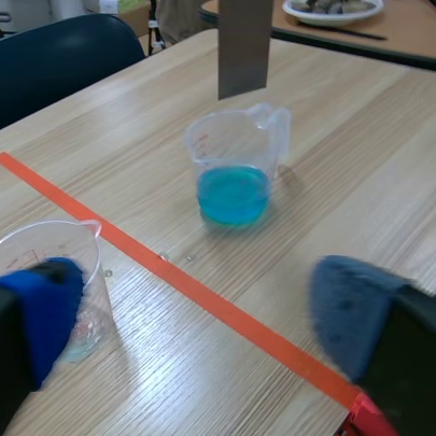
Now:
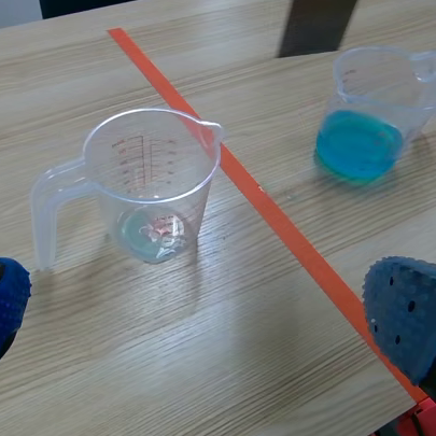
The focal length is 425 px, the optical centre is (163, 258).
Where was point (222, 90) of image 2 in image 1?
[107, 180]
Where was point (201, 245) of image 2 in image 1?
[120, 329]
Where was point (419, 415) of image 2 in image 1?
[354, 421]
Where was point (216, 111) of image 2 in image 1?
[106, 200]
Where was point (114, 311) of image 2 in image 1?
[53, 421]
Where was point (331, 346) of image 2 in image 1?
[260, 383]
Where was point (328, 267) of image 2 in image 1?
[239, 310]
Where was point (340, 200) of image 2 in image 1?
[234, 246]
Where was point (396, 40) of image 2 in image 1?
[245, 94]
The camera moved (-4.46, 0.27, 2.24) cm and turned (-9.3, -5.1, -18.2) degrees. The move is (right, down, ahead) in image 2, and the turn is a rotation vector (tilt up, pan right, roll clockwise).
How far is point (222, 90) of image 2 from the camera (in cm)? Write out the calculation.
Match in image 1: (107, 180)
Lens distortion: small
Corrected for the turn = (107, 180) rotated by (9.3, 5.1, 18.2) degrees = (182, 99)
Shift in x = 182 - 222 = -40 px
Pixels from centre = 182 - 163 = 19 px
Depth = (focal length * move right - pixels from centre * move ahead) / shift = (425 * (-4.46) - 19 * 2.24) / (-40) = (-1895.5 - 42.56) / (-40) = -1938.06 / (-40) = 48.5 cm
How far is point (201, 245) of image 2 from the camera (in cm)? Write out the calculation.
Match in image 1: (120, 329)
Lens distortion: small
Corrected for the turn = (120, 329) rotated by (9.3, 5.1, 18.2) degrees = (149, 250)
Shift in x = 149 - 201 = -52 px
Pixels from centre = 149 - 163 = -14 px
Depth = (focal length * move right - pixels from centre * move ahead) / shift = (425 * (-4.46) - (-14) * 2.24) / (-52) = (-1895.5 - (-31.36)) / (-52) = -1864.14 / (-52) = 35.8 cm
